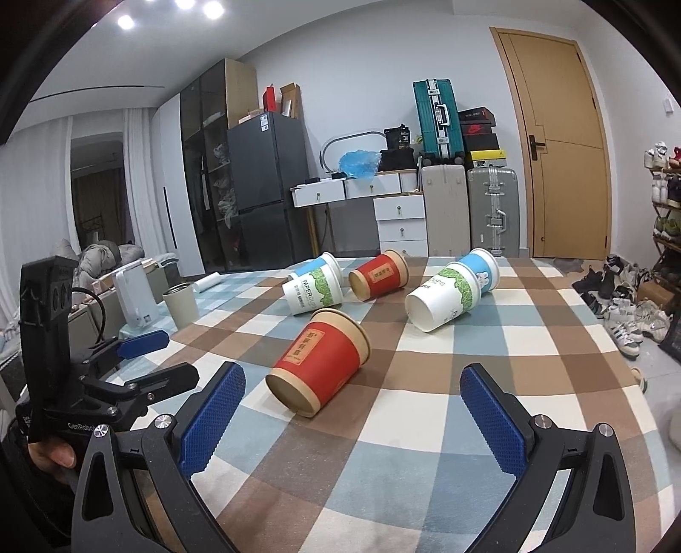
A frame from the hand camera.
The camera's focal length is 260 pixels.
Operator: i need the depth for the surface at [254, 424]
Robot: around 21.0cm
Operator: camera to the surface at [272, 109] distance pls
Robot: around 194.8cm
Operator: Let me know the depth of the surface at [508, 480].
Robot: around 12.1cm
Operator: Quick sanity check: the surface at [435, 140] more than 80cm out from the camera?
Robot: yes
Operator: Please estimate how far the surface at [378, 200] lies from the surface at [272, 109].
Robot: around 147.5cm
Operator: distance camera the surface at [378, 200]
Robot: around 173.4cm
